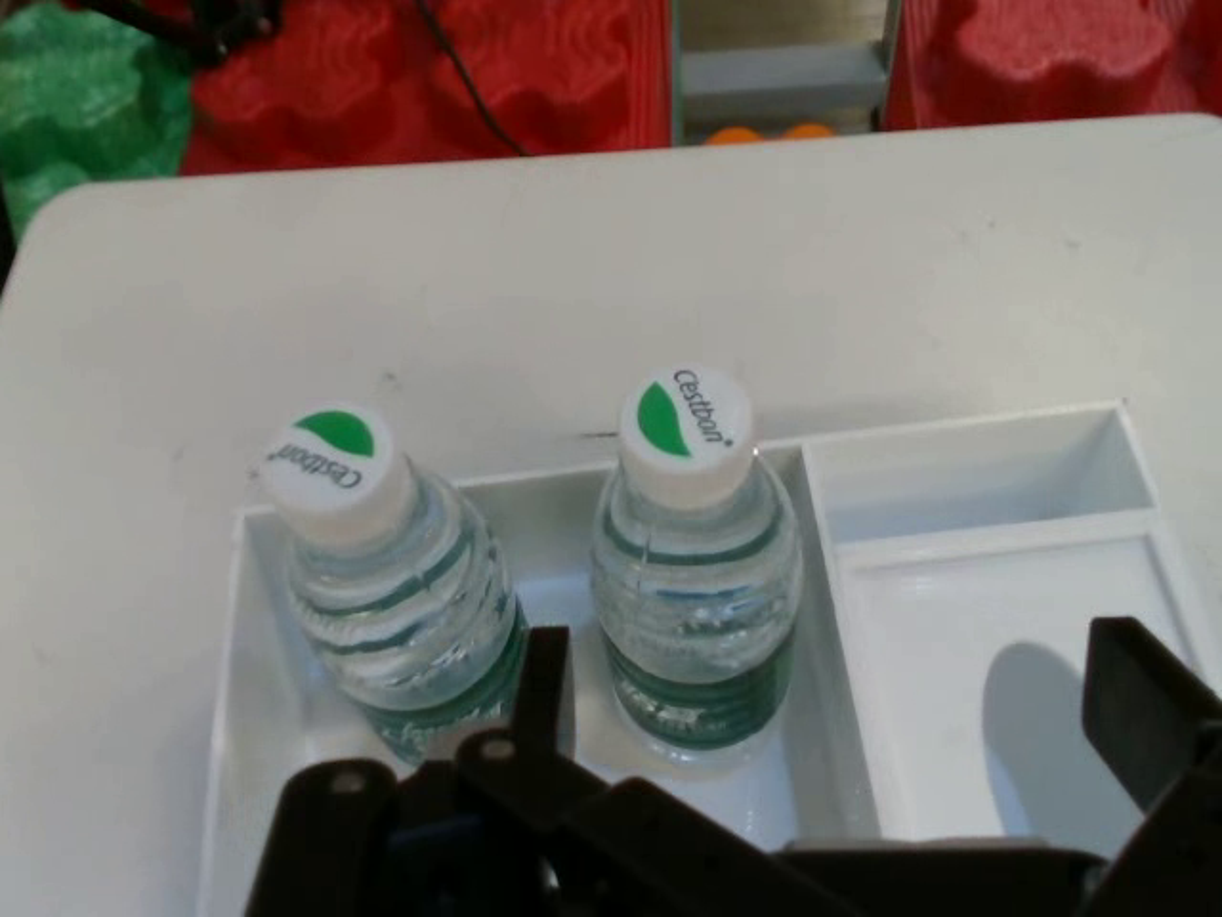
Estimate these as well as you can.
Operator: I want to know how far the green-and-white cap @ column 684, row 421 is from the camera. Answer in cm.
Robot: About 26.4 cm from the camera.
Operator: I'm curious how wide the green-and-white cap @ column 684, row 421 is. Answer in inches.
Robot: It's about 1.2 in across.
